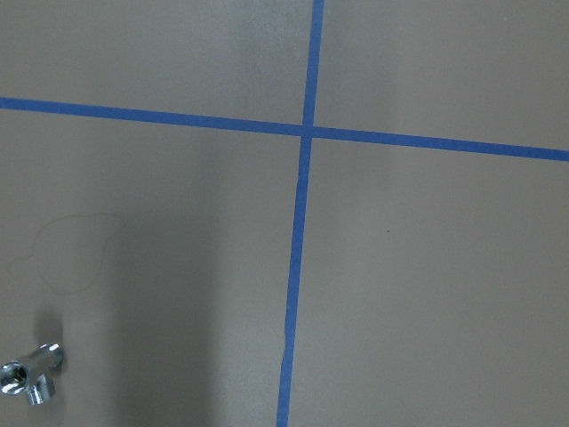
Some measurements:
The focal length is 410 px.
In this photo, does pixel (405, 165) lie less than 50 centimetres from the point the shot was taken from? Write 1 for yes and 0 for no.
1
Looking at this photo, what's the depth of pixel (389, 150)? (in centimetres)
Depth: 37.5 centimetres.
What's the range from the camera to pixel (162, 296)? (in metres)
Roughly 0.361 metres.
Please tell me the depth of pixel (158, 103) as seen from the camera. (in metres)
Its depth is about 0.366 metres.
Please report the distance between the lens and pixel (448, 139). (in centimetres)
37.8 centimetres.
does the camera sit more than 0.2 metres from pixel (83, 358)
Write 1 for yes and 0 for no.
1
